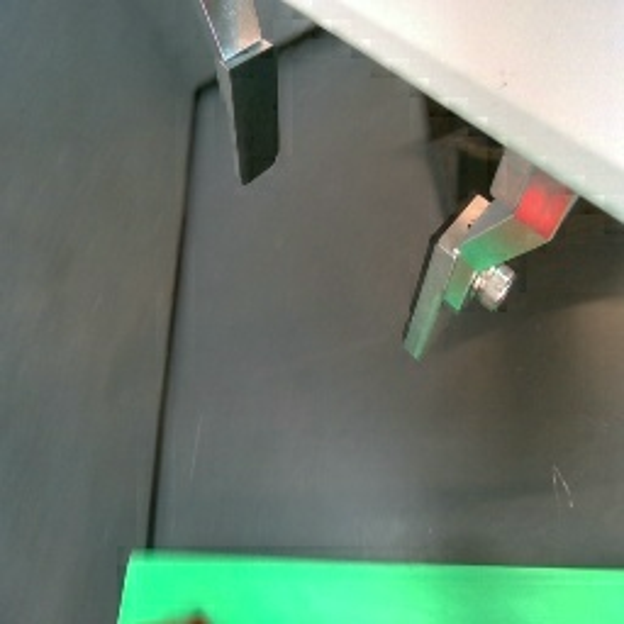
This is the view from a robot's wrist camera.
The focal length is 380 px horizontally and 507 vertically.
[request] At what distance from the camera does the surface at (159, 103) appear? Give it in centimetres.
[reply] 35.9 centimetres from the camera.
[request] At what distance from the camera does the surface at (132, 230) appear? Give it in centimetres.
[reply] Maybe 29.9 centimetres.
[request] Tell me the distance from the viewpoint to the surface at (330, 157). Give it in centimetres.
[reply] About 30.3 centimetres from the camera.
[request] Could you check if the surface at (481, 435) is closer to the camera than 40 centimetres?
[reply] yes
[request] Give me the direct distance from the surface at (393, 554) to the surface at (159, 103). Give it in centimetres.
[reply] About 34.5 centimetres apart.
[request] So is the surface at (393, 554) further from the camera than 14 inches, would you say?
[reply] no
